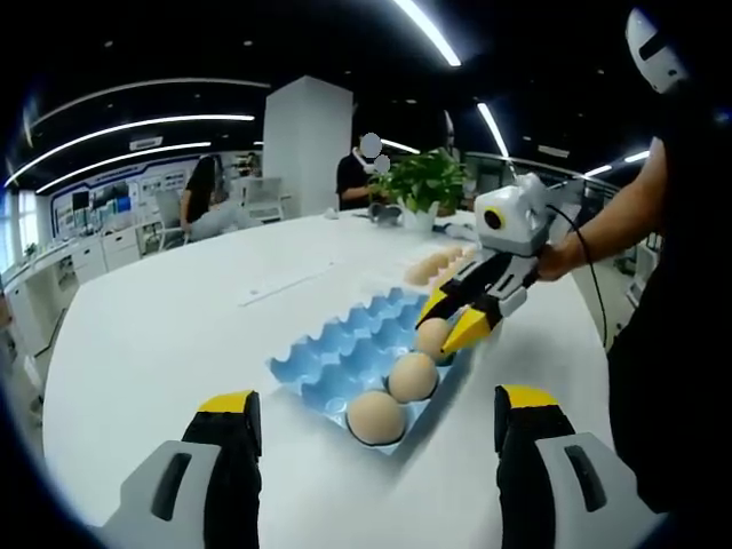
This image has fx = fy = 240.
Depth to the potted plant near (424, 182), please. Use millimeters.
785 millimeters
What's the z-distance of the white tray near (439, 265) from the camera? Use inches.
18.2 inches
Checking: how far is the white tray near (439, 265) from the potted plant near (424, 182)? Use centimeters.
45.1 centimeters
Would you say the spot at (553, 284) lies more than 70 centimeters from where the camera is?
no
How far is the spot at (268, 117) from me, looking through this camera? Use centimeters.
307.3 centimeters
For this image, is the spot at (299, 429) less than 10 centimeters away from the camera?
no
